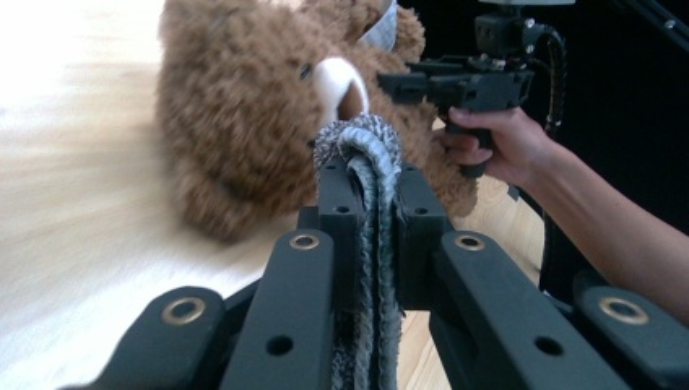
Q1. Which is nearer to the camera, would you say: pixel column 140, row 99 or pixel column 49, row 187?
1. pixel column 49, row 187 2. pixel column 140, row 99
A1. 1. pixel column 49, row 187

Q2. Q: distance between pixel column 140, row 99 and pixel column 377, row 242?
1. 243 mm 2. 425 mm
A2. 1. 243 mm

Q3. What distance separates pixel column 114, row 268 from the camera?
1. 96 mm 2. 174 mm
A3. 2. 174 mm

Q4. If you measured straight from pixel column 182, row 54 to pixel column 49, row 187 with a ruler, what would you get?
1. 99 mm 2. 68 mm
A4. 1. 99 mm

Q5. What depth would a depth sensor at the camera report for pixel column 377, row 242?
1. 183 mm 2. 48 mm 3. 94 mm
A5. 3. 94 mm

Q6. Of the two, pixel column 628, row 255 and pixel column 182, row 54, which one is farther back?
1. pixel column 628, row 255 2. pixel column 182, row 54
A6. 1. pixel column 628, row 255

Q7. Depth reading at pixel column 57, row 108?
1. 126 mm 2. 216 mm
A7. 2. 216 mm

